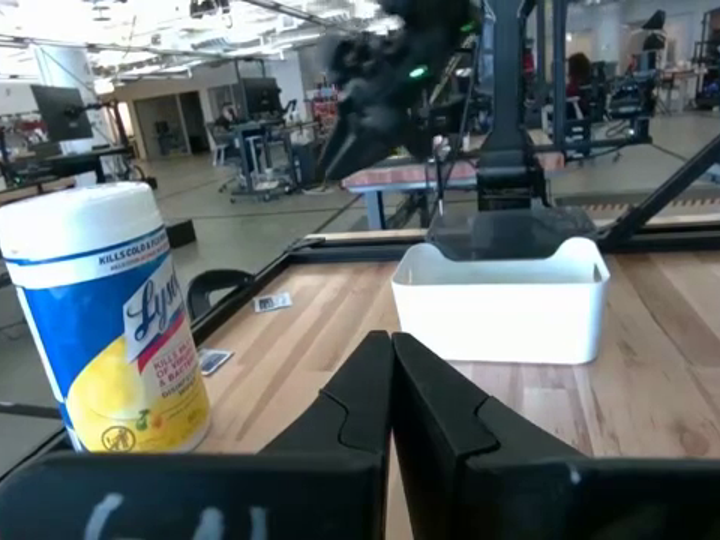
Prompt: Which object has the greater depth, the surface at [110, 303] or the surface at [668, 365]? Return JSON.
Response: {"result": "surface at [668, 365]"}

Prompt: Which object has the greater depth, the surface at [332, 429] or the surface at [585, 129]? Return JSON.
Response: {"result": "surface at [585, 129]"}

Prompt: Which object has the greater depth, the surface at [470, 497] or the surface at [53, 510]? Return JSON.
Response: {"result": "surface at [470, 497]"}

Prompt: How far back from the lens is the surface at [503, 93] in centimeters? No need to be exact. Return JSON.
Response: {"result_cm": 65}

